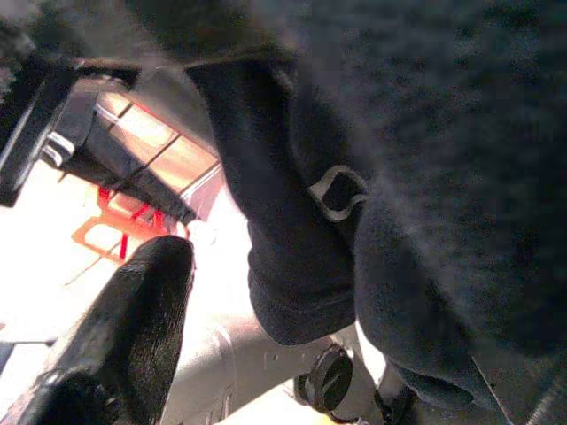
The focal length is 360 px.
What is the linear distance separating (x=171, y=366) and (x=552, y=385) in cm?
7.3

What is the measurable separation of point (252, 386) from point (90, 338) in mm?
276

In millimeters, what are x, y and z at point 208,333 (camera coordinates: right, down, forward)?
(-60, 99, 284)

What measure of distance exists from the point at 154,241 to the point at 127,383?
0.037 metres

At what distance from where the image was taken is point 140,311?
6.8 centimetres

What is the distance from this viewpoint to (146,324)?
68 mm

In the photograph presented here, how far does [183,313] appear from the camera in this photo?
0.290ft

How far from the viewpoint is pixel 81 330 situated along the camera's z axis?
6.3 cm

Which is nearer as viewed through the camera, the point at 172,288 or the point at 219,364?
the point at 172,288

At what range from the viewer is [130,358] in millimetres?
62

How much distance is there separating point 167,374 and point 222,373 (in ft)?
0.727

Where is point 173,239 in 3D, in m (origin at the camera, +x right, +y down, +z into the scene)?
(-0.030, 0.008, 0.096)

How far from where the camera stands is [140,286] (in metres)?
0.073

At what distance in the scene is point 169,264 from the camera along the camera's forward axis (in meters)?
0.087

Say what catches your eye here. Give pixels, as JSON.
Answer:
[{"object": "dark cloth", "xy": [424, 177]}]

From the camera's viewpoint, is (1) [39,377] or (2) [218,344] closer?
(1) [39,377]

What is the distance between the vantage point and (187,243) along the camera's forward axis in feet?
0.324
